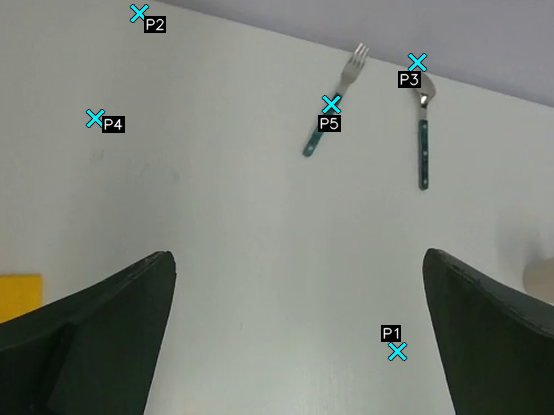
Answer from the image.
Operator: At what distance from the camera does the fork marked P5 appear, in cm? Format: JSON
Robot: {"value_cm": 62.7}
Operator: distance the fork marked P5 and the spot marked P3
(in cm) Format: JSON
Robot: {"value_cm": 19.3}
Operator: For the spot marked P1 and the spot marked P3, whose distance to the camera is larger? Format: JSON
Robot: {"value": "spot marked P3"}
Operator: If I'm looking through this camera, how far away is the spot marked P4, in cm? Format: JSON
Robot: {"value_cm": 53.6}
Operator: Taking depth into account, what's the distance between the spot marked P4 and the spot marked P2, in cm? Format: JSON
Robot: {"value_cm": 17.1}
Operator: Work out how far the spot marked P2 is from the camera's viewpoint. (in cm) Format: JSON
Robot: {"value_cm": 59.5}
